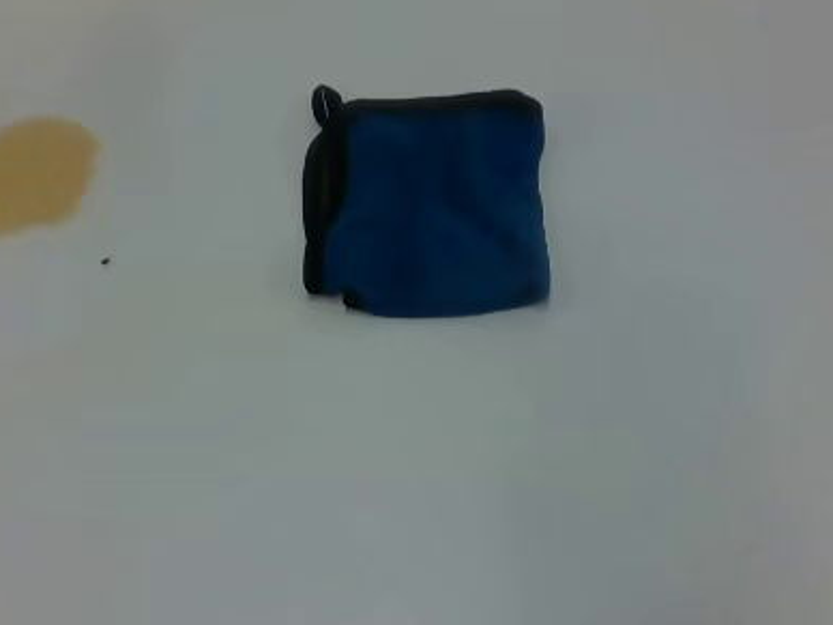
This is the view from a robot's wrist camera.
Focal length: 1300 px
To put a marker next to the blue rag on the side farthest from the tea stain, should it go on the left or right of the blue rag in the photo?
right

If someone said the blue rag is to the right of the tea stain in this photo, would they be right?
yes

